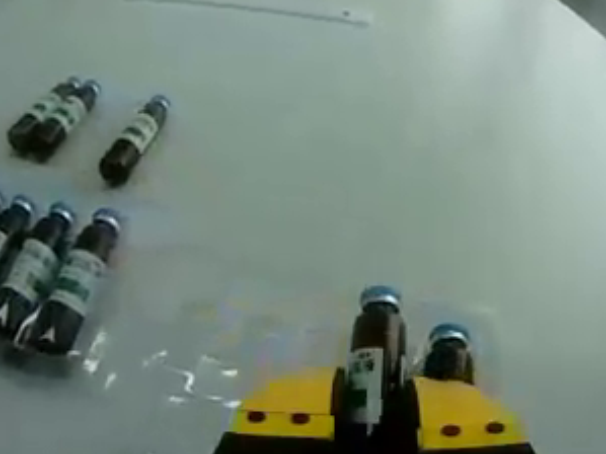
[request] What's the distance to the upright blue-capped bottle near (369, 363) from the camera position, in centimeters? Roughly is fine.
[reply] It's 11 centimeters away.
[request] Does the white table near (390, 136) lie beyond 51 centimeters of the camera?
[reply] no
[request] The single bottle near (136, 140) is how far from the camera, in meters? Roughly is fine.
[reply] Estimated at 0.22 meters.
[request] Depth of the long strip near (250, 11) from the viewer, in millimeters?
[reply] That's 415 millimeters.
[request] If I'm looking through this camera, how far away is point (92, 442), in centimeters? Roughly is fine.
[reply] About 12 centimeters from the camera.
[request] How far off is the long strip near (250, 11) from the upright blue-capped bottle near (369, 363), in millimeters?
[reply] That's roughly 409 millimeters.
